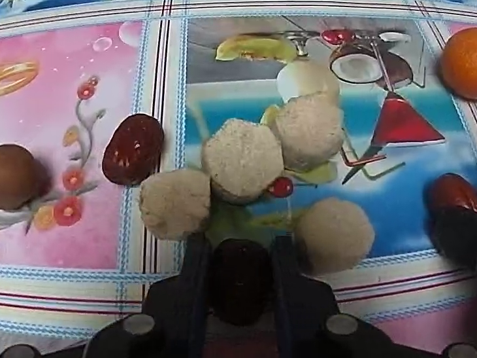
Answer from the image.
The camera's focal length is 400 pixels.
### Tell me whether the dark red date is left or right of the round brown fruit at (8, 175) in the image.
right

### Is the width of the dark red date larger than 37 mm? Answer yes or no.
no

